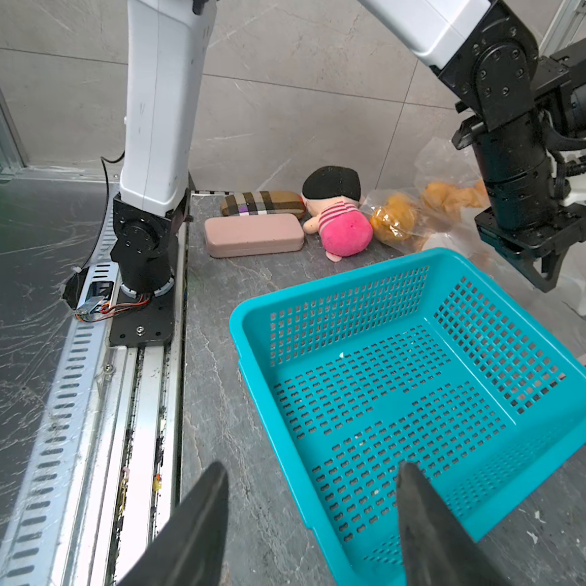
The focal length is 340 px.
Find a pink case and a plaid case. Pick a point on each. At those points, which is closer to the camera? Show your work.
Pink case: at (239, 235), depth ≈ 55.7 cm
Plaid case: at (269, 201), depth ≈ 62.8 cm
Depths: 55.7 < 62.8
Closer to the camera: pink case
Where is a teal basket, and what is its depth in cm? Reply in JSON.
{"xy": [398, 362], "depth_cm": 47.3}
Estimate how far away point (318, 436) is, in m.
0.383
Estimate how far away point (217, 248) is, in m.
0.541
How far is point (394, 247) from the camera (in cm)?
62.2
